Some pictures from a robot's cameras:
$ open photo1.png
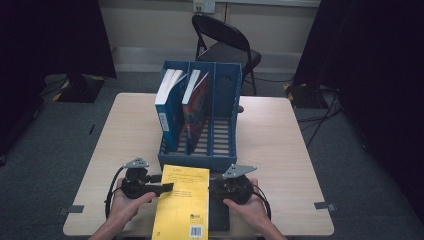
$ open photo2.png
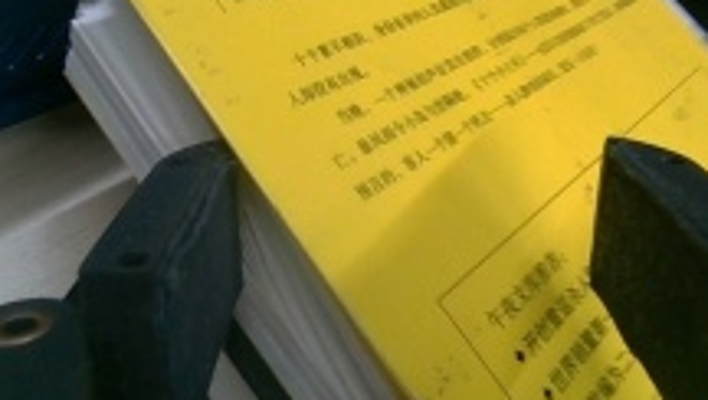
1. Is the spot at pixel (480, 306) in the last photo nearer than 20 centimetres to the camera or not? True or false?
True.
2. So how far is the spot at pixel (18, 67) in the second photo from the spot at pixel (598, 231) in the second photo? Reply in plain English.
The distance is about 12 centimetres.
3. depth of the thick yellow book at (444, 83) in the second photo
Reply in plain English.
I'd estimate 13 centimetres.
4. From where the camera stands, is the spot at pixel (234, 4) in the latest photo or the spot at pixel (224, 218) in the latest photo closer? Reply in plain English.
The spot at pixel (224, 218) in the latest photo, by the look of it.
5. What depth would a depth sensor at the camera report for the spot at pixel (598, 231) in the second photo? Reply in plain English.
Around 10 centimetres.
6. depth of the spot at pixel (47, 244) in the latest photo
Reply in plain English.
The depth is 15 centimetres.
